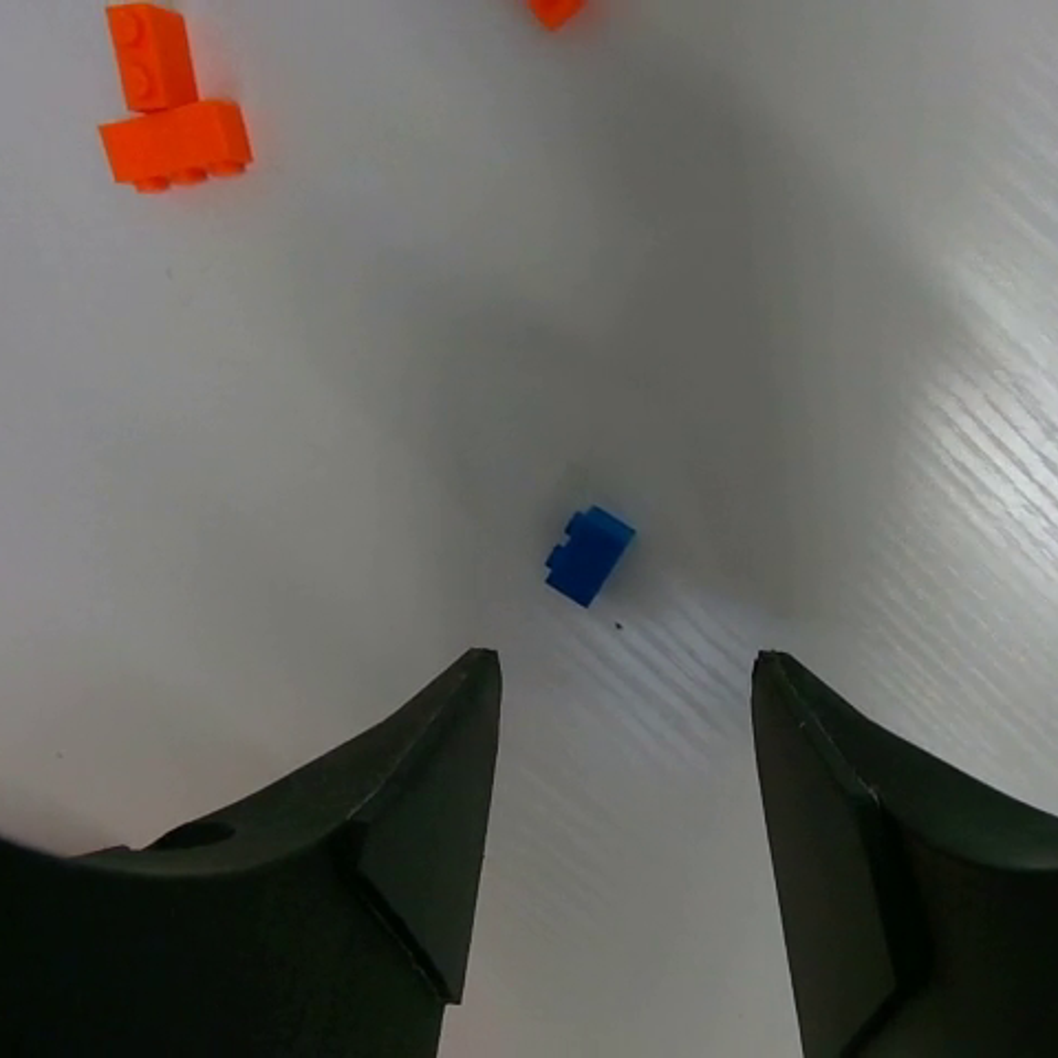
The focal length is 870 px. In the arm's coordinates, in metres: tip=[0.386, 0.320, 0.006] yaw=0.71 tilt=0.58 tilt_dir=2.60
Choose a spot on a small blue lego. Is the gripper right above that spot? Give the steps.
Small blue lego: at (583, 563)
Where the gripper would land: (646, 618)
Offset right in the image ≈ -0.010 m
Offset up in the image ≈ 0.013 m
Image right, in the arm's axes = (cos(yaw), sin(yaw)) = (cos(0.71), sin(0.71)) = (0.758, 0.652)
Image up, in the arm's axes = (-sin(yaw), cos(yaw)) = (-0.652, 0.758)
Move = offset right × image right + offset up × image up = -0.010 × (0.758, 0.652) + 0.013 × (-0.652, 0.758) = (-0.016, 0.003) m
Target = tip + move = (0.386, 0.320) + (-0.016, 0.003) = (0.370, 0.323) m
Length of the move = √((-0.016)² + 0.003²) = 0.016 m
Lined up (within 0.02 m)? 0.016 < 0.02, so yes
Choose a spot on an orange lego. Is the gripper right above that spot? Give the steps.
Orange lego: at (142, 71)
Where the gripper would land: (646, 618)
Offset right in the image ≈ -0.085 m
Offset up in the image ≈ 0.096 m
Image right, in the arm's axes = (cos(yaw), sin(yaw)) = (cos(0.71), sin(0.71)) = (0.758, 0.652)
Image up, in the arm's axes = (-sin(yaw), cos(yaw)) = (-0.652, 0.758)
Move = offset right × image right + offset up × image up = -0.085 × (0.758, 0.652) + 0.096 × (-0.652, 0.758) = (-0.127, 0.017) m
Target = tip + move = (0.386, 0.320) + (-0.127, 0.017) = (0.259, 0.337) m
Length of the move = √((-0.127)² + 0.017²) = 0.128 m
Lined up (within 0.02 m)? 0.128 ≥ 0.02, so no
